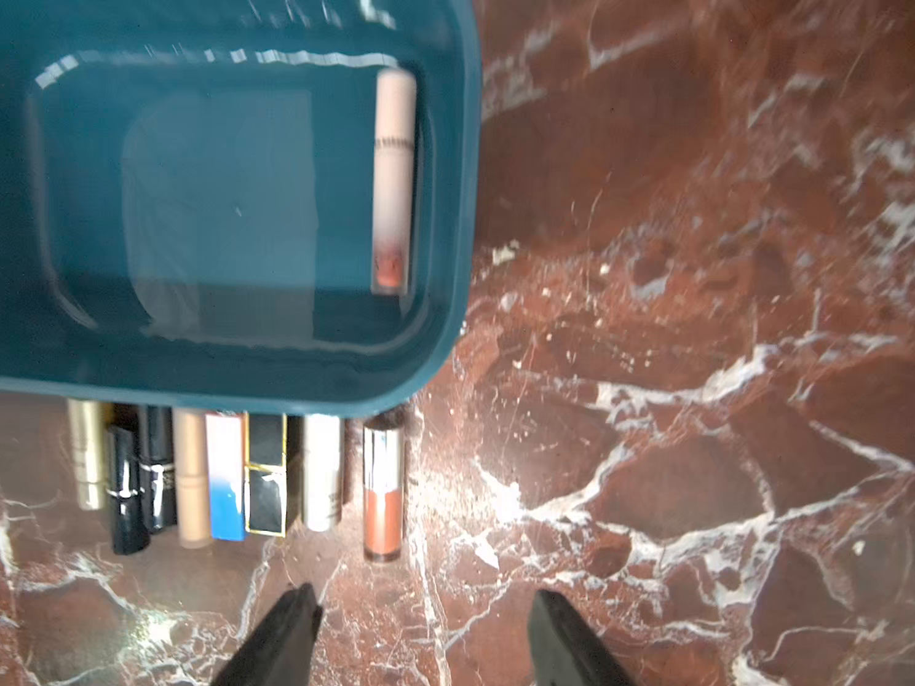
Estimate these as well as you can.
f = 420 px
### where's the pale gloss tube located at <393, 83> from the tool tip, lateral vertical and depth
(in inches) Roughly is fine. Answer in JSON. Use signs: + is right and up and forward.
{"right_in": -1, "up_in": 4, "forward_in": 6}

